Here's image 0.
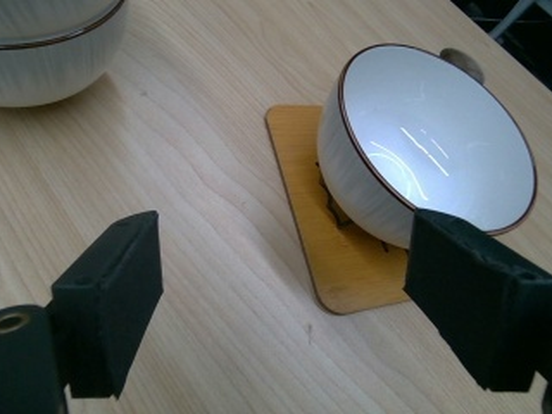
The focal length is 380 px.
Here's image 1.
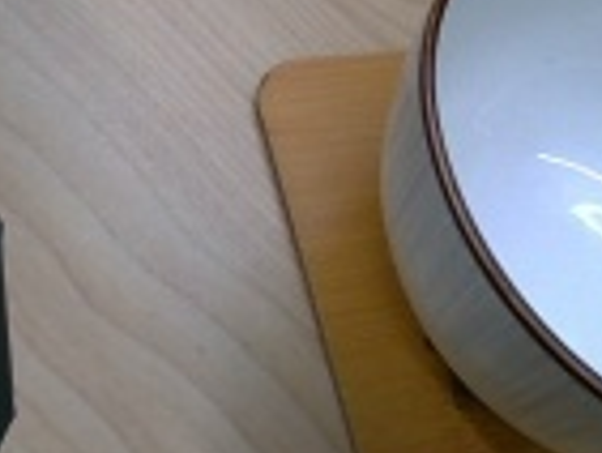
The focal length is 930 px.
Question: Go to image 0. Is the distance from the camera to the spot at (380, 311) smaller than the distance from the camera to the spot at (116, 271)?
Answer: No.

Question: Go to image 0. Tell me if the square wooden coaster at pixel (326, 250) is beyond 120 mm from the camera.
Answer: Yes.

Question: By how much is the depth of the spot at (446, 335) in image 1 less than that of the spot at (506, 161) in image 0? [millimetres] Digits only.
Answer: 51

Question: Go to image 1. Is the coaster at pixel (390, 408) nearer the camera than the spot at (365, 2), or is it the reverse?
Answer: coaster at pixel (390, 408)

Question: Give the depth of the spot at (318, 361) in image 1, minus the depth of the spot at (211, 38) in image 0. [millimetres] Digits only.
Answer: -59

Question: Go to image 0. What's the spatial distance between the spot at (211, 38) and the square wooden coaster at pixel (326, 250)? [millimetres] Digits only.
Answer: 169

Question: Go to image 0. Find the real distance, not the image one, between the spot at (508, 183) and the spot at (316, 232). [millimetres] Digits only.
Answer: 106

